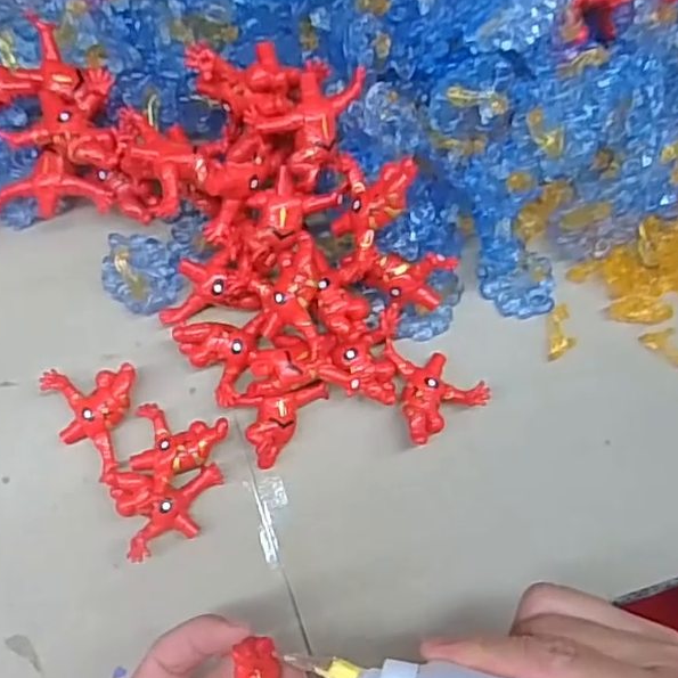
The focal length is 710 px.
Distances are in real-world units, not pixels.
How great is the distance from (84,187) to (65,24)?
2.70 inches

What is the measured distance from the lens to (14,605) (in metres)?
0.279

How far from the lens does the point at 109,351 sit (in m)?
0.312

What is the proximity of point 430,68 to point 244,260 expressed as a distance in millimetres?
107

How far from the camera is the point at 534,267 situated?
336 millimetres

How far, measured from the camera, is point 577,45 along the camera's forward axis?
33.0 cm

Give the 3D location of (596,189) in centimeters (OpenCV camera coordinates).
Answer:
(10.8, -6.0, 32.4)

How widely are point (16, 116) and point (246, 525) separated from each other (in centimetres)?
19.8

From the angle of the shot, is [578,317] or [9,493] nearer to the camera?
[9,493]

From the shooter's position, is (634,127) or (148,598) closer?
(148,598)

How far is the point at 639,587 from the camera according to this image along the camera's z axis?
0.991ft

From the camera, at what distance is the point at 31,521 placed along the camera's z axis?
0.289 m

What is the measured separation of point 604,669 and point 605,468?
129 mm

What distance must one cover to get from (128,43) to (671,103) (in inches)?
8.93

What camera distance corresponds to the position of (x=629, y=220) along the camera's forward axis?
32.1cm

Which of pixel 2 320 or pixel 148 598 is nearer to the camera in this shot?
pixel 148 598

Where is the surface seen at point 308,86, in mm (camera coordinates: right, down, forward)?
(-12, -91, 283)

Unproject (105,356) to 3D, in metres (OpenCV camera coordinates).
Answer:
(-0.103, 0.009, 0.311)

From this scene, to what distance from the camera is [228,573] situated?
0.291 m

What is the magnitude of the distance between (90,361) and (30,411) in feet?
0.110

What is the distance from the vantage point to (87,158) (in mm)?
295
